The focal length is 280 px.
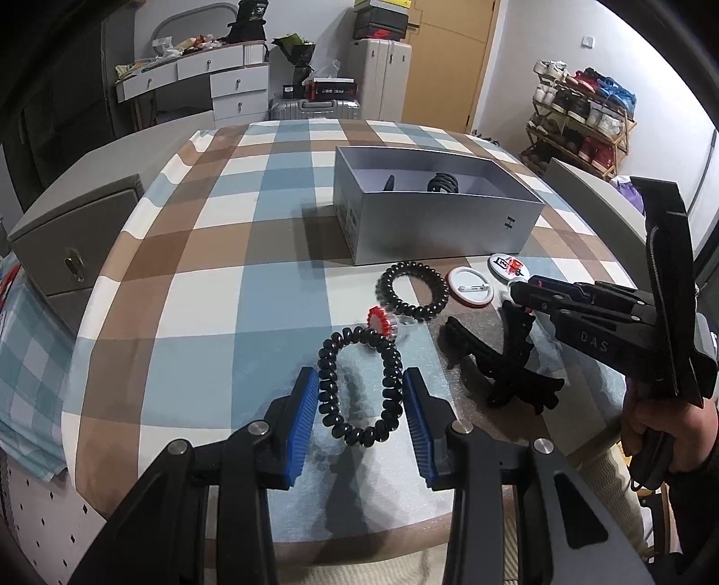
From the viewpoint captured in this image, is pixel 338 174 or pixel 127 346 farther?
pixel 338 174

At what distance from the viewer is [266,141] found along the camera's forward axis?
15.61 inches

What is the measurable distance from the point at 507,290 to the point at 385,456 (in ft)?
0.56

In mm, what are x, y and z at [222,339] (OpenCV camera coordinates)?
(-88, 20, 161)

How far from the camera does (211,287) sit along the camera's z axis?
0.610 feet

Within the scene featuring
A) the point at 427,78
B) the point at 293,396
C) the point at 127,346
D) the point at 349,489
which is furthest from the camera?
the point at 427,78

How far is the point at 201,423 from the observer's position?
0.412ft

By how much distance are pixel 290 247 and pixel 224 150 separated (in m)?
0.31

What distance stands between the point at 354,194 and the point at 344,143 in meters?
0.29

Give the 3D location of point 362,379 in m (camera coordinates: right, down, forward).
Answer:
(0.002, 0.041, 0.156)

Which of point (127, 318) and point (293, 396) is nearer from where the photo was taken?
point (293, 396)

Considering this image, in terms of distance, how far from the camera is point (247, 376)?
14.8 cm

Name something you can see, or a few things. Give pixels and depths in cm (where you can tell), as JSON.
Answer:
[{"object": "round table", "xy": [171, 252], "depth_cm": 20.7}, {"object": "shoe rack", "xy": [580, 113]}, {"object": "open silver box", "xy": [443, 225], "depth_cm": 20.2}, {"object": "grey cabinet", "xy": [77, 252]}, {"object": "black spiral hair tie", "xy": [360, 387]}, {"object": "red-topped ring", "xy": [382, 322]}]

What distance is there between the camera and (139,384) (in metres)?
0.13

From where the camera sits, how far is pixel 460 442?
0.07 meters

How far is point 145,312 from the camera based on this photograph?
16.4 centimetres

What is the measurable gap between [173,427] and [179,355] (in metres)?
0.05

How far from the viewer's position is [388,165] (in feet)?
0.81
